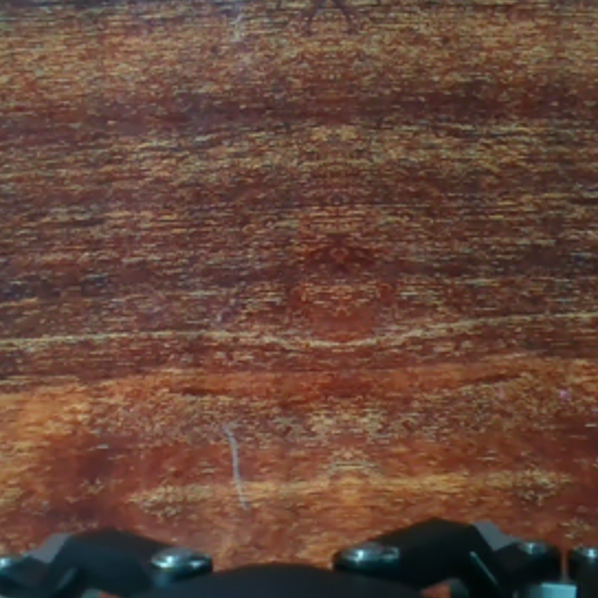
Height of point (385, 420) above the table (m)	0.000
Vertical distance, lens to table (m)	0.423
